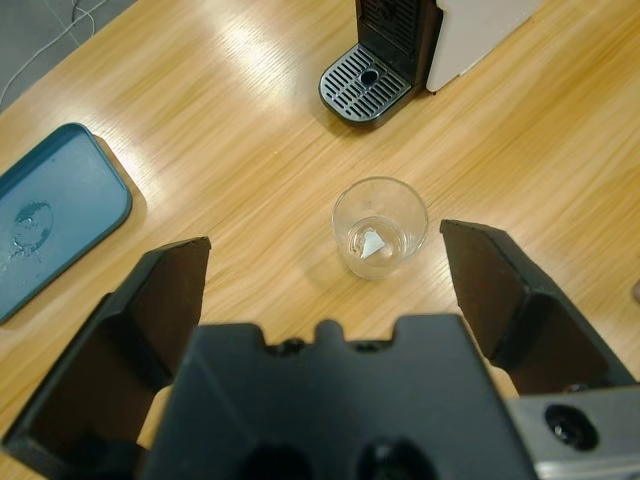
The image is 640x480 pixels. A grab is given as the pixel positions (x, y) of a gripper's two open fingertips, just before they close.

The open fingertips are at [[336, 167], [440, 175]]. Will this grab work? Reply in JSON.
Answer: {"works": false, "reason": "misses"}

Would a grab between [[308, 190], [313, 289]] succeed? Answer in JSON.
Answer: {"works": false, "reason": "misses"}

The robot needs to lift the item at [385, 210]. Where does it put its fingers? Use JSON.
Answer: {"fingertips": [[328, 230], [425, 245]]}

